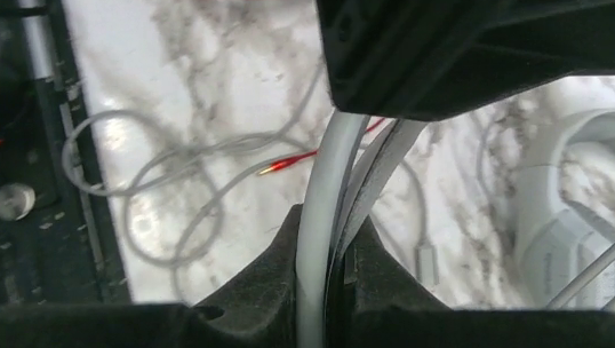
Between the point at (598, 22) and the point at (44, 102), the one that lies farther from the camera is the point at (44, 102).
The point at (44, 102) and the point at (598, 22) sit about 45.8 cm from each other.
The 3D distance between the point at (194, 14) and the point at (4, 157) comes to 20.2 cm.
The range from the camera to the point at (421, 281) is 44.5 cm.
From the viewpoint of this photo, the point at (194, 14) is 46.7 cm away.
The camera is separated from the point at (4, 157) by 43.7 cm.
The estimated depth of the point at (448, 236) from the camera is 45.7 cm.
